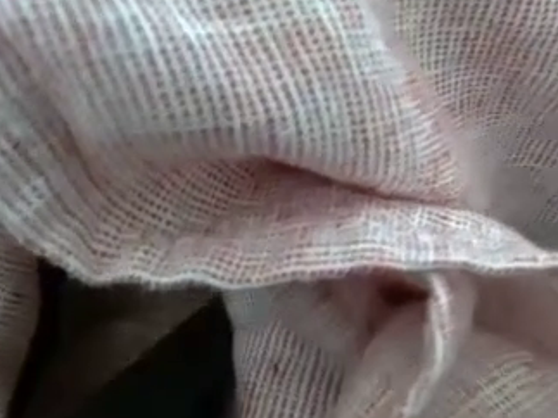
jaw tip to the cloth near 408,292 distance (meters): 0.038
